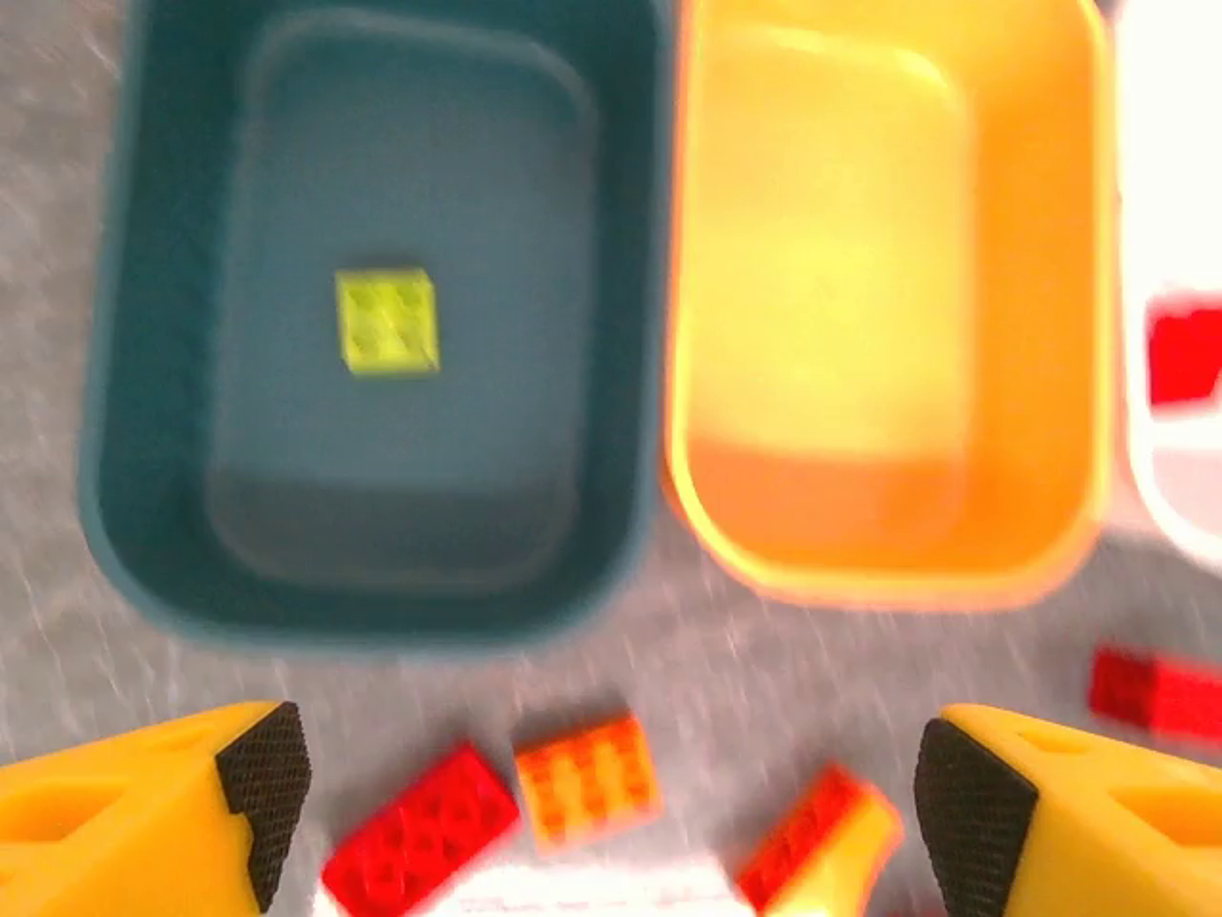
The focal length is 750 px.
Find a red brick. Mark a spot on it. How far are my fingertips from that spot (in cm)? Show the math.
Where the fingertips would meet: pixel (611, 738), depth ≈ 9.4 cm
Red brick: pixel (421, 831), depth ≈ 25.9 cm
Forward = object depth - fingertip depth = 25.9 - 9.4 = 16.5 cm
Right of the fingertips ≈ -6.4 cm
Down from the fingertips ≈ 9.4 cm
Straight-line distance = √(forward² + right² + down²) = √(16.5² + (-6.4)² + 9.4²) = 20.0 cm
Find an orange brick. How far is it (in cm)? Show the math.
Position in the image: (589, 774)
Edges: (524, 804), (651, 761)
Span in the image = √((651 - 524)² + (804 - 761)²) = 134 px
Physical span ≈ 4.8 cm
Depth = focal length · physical span / span in the image = 750 · 4.8 / 134 = 26.9 cm
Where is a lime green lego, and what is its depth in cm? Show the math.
Position in the image: (388, 319)
Edges: (338, 326), (437, 320)
Span in the image = √((437 - 338)² + (326 - 320)²) = 99 px
Physical span ≈ 3.4 cm
Depth = focal length · physical span / span in the image = 750 · 3.4 / 99 = 25.8 cm
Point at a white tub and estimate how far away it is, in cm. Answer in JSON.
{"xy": [1169, 172], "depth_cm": 35.1}
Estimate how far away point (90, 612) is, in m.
0.261
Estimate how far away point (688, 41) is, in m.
0.245
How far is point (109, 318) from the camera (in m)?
0.211
